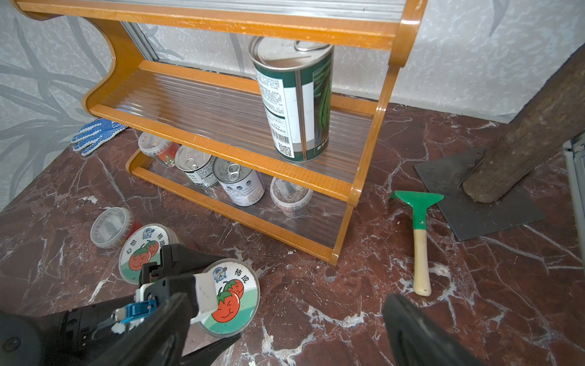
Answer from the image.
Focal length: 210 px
[request] find the forward offset of the lid at (234, 276) from the fingertips along the approach axis
1) 8.8 cm 2) 13.0 cm
[reply] 2)
[request] Fingertips: closer than 20 cm to the green scraper at (419, 200)?
1) Yes 2) No
[reply] 2)
[request] Is the lid at (234, 276) left or right of the gripper, and by how much?
1) 6.9 cm to the left 2) 6.9 cm to the right
[reply] 1)
